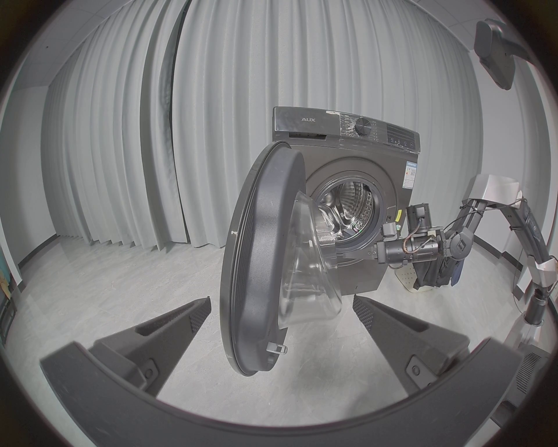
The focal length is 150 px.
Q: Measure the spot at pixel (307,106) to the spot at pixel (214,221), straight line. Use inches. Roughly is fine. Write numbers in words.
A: Forty-one inches
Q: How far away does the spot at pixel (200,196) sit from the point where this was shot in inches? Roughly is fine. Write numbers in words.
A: Forty-one inches
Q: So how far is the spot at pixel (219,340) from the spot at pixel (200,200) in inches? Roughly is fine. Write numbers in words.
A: Thirty-six inches
